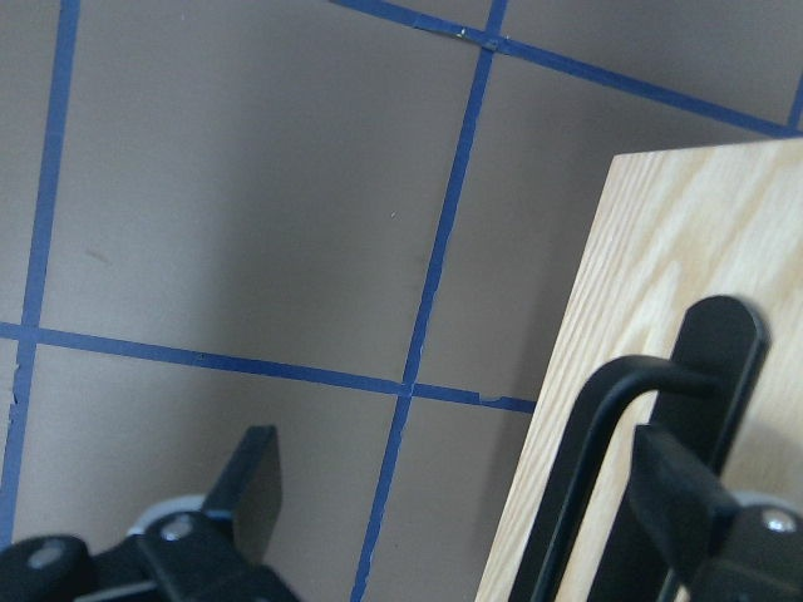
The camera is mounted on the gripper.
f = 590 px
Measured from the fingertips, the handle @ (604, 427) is 4 centimeters away.
